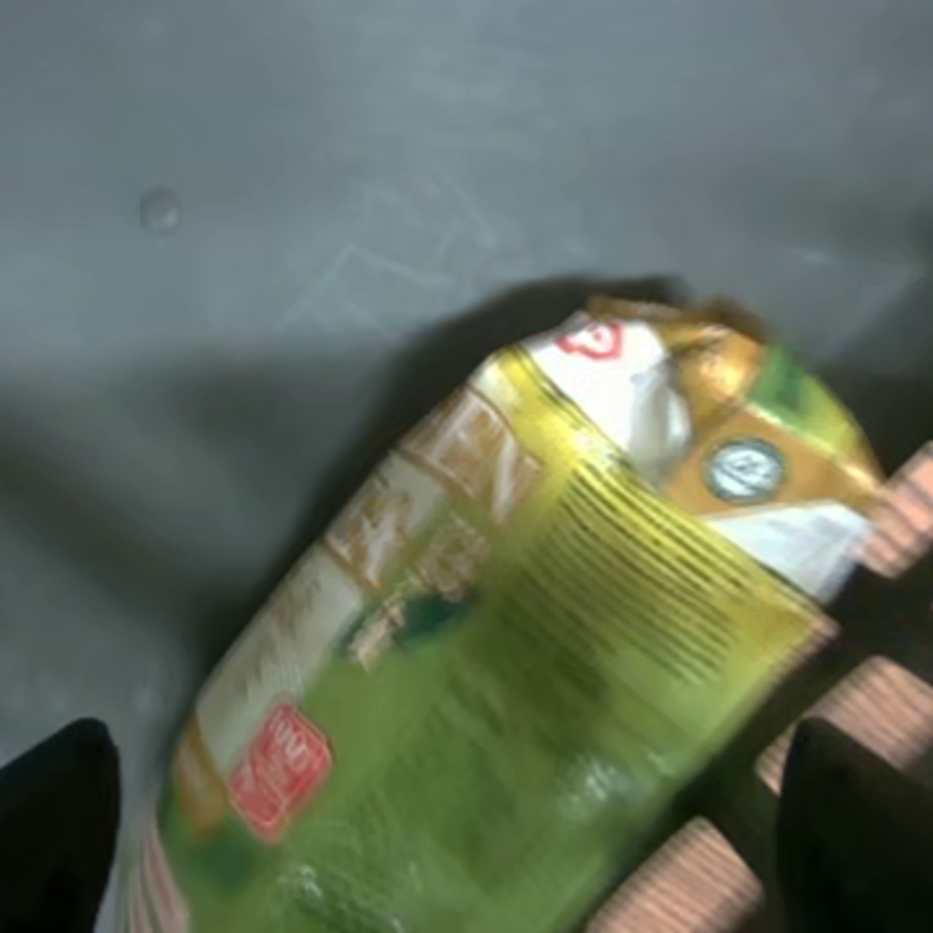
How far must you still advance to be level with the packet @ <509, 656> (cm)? 2.3 cm.
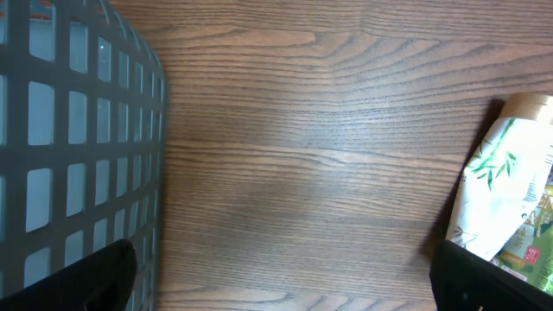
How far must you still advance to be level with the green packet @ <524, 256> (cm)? 12.9 cm.
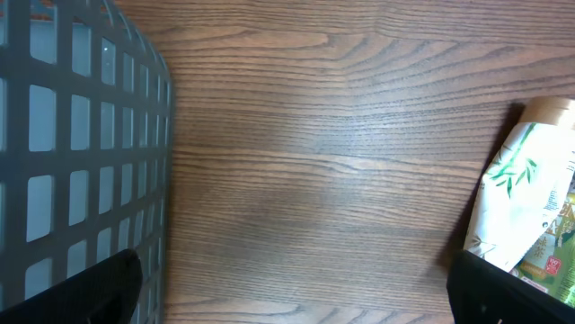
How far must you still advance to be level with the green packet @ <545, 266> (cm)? 12.6 cm.
